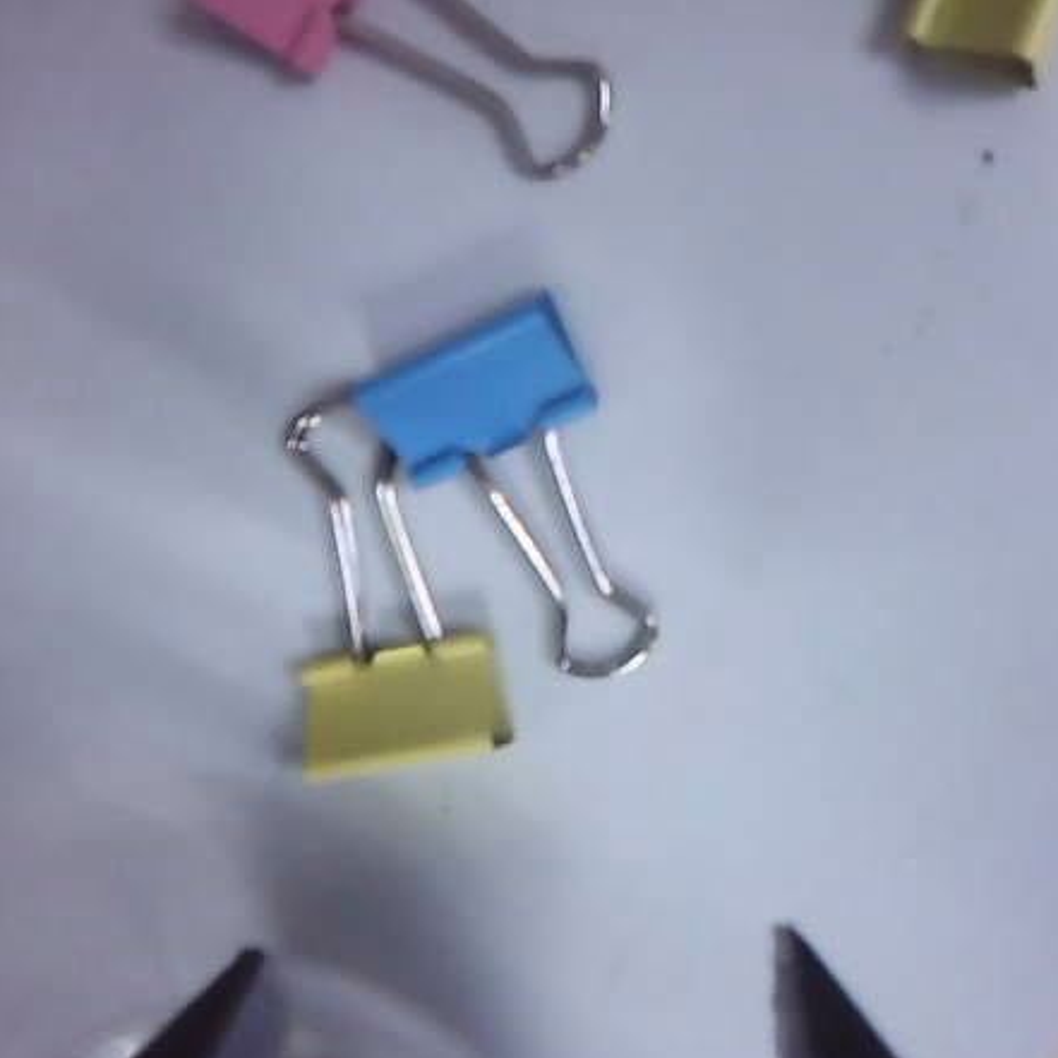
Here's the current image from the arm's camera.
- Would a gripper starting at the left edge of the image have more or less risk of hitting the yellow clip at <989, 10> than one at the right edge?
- less
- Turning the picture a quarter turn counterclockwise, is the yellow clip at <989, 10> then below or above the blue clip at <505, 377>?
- above
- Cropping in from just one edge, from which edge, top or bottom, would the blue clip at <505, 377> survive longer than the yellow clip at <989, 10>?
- top
